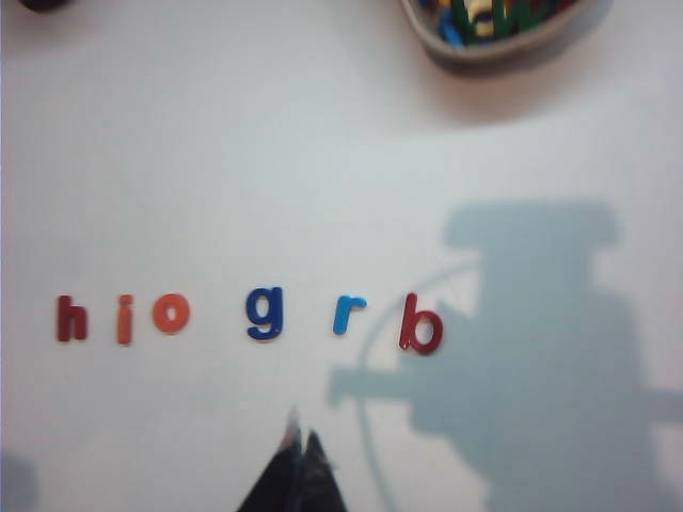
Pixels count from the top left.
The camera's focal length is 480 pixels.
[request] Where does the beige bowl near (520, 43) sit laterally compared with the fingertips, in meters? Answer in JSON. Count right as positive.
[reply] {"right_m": 0.092}
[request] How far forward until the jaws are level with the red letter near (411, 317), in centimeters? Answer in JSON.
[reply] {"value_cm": 15.6}
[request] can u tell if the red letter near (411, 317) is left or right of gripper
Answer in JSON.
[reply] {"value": "right"}
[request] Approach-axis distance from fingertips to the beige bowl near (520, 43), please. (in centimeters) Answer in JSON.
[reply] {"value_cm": 20.6}
